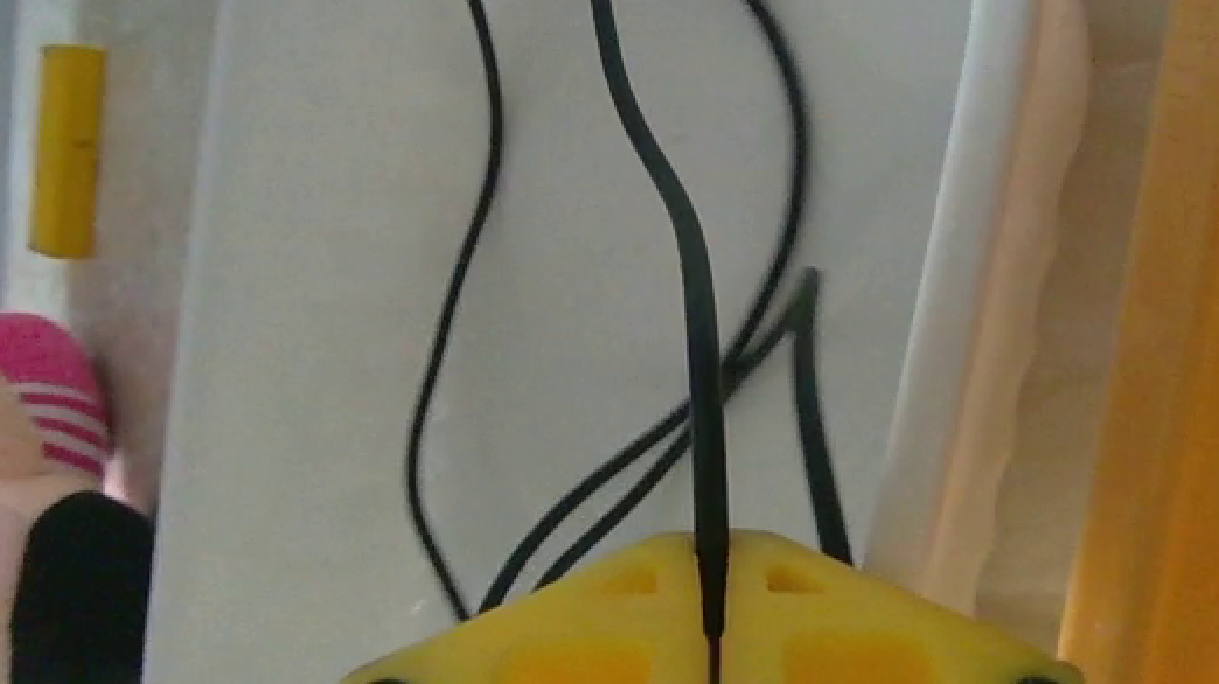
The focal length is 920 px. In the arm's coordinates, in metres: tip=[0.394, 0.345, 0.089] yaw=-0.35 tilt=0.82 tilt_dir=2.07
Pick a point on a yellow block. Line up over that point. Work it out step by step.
Yellow block: pixel (73, 73)
Going straight down, the gripper lands at: (985, 471)
Offset right in the picture: about -0.383 m
Offset up in the picture: about 0.120 m
Picture right, in the arm's axes = (cos(yaw), sin(yaw)) = (cos(-0.35), sin(-0.35)) = (0.939, -0.343)
Picture up, in the arm's axes = (-sin(yaw), cos(yaw)) = (0.343, 0.939)
Move = offset right * picture right + offset up * picture up = -0.383 * (0.939, -0.343) + 0.120 * (0.343, 0.939) = (-0.318, 0.244) m
Target = tip + move = (0.394, 0.345) + (-0.318, 0.244) = (0.076, 0.589) m
Distance to move = sqrt((-0.318)^2 + 0.244^2) = 0.401 m
Lined up before moving (within 0.02 m)? 0.401 >= 0.02, so no
